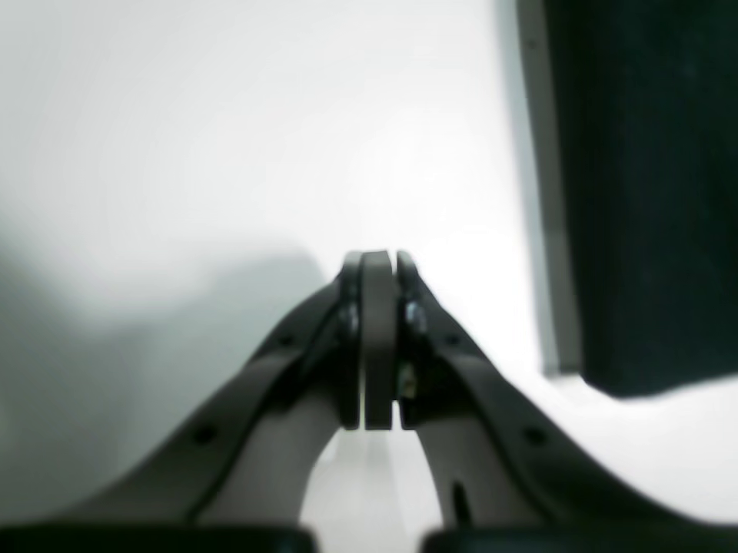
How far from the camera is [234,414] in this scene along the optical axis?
6.4 centimetres

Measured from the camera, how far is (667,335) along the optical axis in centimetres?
16.2

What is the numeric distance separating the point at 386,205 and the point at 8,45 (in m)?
0.159

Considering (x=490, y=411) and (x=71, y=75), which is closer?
(x=490, y=411)

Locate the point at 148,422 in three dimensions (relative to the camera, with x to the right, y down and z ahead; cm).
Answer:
(-8.4, 5.6, 15.9)

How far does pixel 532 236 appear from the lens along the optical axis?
0.163m

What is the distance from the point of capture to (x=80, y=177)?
160 mm

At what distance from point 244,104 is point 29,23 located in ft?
0.293

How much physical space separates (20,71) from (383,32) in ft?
0.461

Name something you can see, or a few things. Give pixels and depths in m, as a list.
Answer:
- T-shirt (702, 191): 0.162 m

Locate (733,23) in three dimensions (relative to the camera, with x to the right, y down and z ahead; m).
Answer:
(0.144, -0.100, 0.161)

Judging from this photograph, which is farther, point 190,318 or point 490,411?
point 190,318

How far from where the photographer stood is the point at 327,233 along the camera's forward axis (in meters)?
0.160

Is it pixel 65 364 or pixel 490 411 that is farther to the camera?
pixel 65 364

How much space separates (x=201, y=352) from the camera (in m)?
0.160

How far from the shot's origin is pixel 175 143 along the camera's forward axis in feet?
0.526

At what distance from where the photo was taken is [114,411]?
160mm

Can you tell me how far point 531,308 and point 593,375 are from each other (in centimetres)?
3.6
